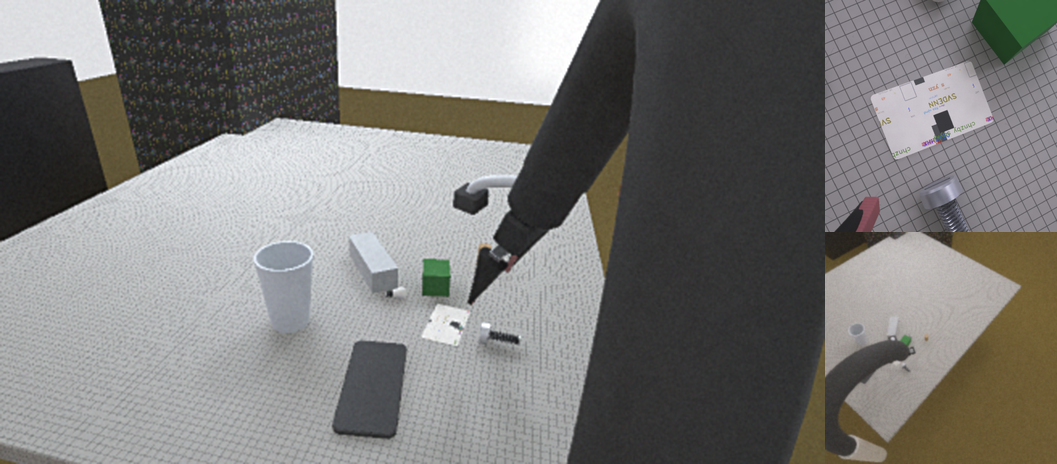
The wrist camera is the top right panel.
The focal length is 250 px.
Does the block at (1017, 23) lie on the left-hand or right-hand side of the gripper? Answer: Right
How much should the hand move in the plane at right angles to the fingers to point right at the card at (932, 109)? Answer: Left: 2.5 cm, up: 2.1 cm
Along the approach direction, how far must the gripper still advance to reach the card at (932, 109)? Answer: 9.8 cm
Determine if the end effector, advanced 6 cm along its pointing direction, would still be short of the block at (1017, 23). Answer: Yes
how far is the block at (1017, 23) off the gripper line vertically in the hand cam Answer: Up: 8.4 cm
